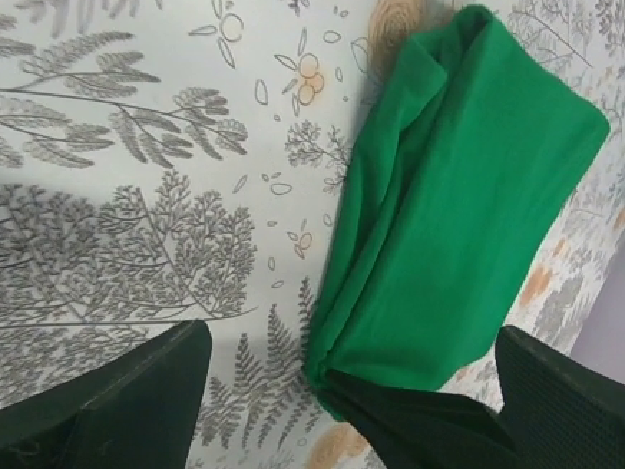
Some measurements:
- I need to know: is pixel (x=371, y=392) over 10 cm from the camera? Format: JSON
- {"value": true}
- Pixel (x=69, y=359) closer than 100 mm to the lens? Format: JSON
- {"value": false}
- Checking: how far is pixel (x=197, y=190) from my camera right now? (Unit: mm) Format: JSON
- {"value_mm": 186}
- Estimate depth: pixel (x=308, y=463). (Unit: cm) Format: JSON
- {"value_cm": 32.1}
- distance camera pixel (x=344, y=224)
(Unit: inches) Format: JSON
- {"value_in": 9.8}
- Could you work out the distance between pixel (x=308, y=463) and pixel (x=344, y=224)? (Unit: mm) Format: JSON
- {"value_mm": 156}
